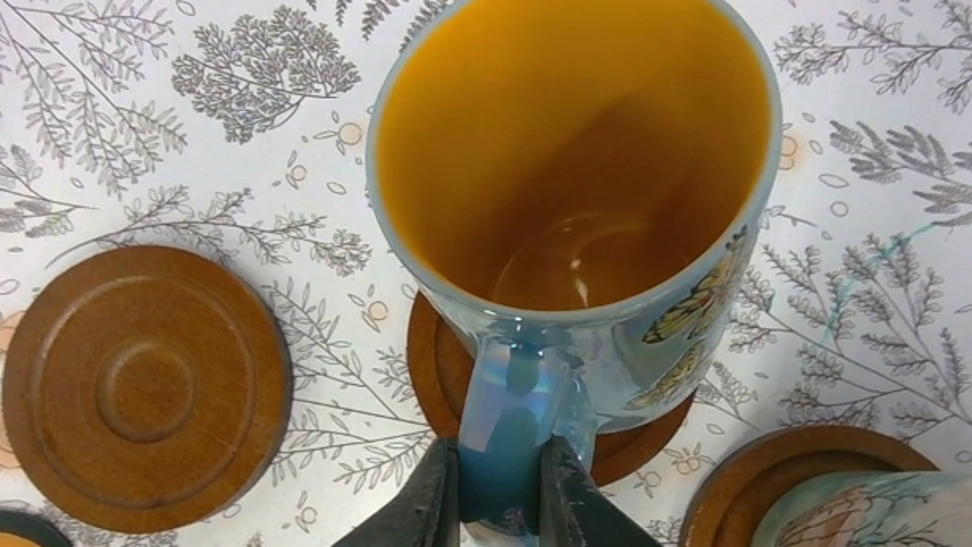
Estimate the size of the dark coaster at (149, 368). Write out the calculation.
True span ≈ 11.0 cm
Edge pixels: (17, 453), (275, 324)
Span in the image = √((275 - 17)² + (453 - 324)²) = 288 px
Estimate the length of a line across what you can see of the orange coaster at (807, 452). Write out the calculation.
True span ≈ 8.3 cm
Edge pixels: (679, 543), (882, 434)
Span in the image = √((882 - 679)² + (543 - 434)²) = 230 px
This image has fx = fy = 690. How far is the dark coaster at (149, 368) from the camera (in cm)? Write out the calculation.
Distance = focal length · true span / span in the image = 690 · 11.0 / 288 = 26.4 cm
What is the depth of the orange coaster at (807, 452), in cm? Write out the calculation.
Distance = focal length · true span / span in the image = 690 · 8.3 / 230 = 24.9 cm
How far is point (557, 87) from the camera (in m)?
0.163
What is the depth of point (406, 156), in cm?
14.5
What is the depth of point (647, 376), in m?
0.157
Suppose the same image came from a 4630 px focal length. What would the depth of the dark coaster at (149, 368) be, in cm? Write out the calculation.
Distance = focal length · true span / span in the image = 4630 · 11.0 / 288 = 176.8 cm
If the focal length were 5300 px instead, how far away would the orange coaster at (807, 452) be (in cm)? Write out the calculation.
Distance = focal length · true span / span in the image = 5300 · 8.3 / 230 = 191.3 cm
